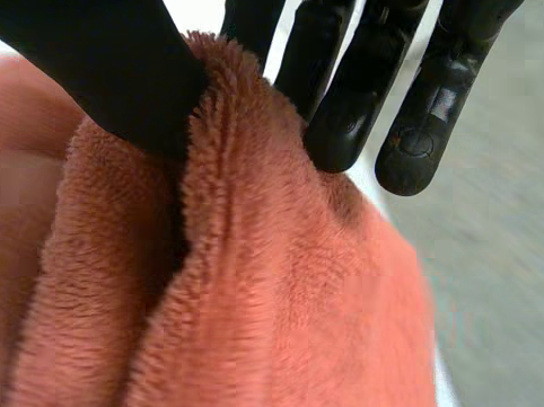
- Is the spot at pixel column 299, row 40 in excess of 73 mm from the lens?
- Yes
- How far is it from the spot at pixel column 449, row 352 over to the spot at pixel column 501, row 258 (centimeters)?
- 14.2 cm
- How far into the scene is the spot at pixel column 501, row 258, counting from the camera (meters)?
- 0.598 m
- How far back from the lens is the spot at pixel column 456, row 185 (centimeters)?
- 67.0 cm
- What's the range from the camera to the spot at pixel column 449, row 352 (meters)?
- 0.594 m
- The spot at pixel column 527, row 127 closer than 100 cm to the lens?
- Yes
